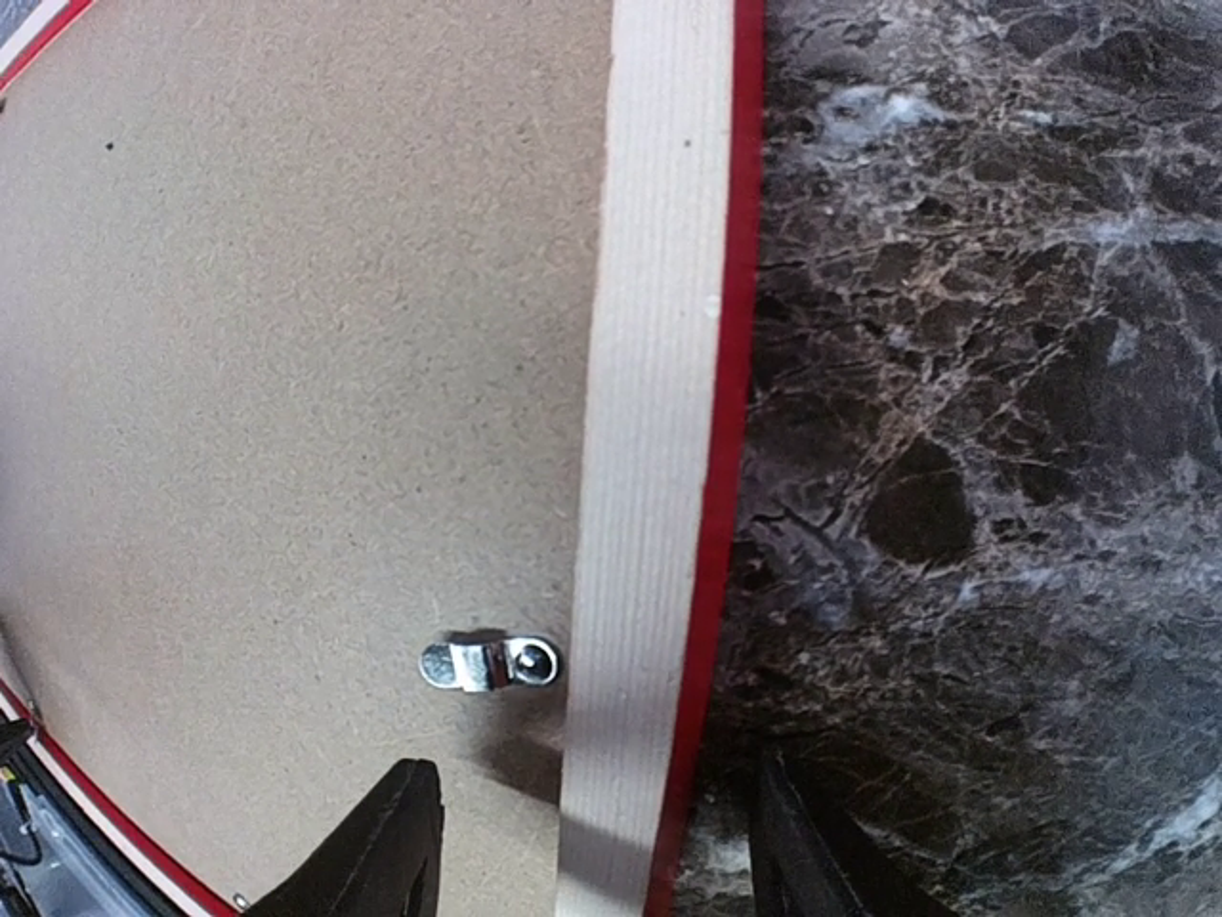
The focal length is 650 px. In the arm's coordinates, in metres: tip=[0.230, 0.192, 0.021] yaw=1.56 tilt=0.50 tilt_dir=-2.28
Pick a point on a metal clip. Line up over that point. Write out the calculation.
Metal clip: at (472, 663)
Where the gripper would land: (596, 791)
Offset right in the image: about -0.021 m
Offset up in the image: about 0.019 m
Image right, in the arm's axes = (cos(yaw), sin(yaw)) = (cos(1.56), sin(1.56)) = (0.011, 1.000)
Image up, in the arm's axes = (-sin(yaw), cos(yaw)) = (-1.000, 0.011)
Move = offset right * image right + offset up * image up = -0.021 * (0.011, 1.000) + 0.019 * (-1.000, 0.011) = (-0.019, -0.021) m
Goal = tip + move = (0.230, 0.192) + (-0.019, -0.021) = (0.211, 0.171) m
Distance to move = sqrt((-0.019)^2 + (-0.021)^2) = 0.028 m
Lined up already (within 0.02 m)? 0.028 >= 0.02, so no
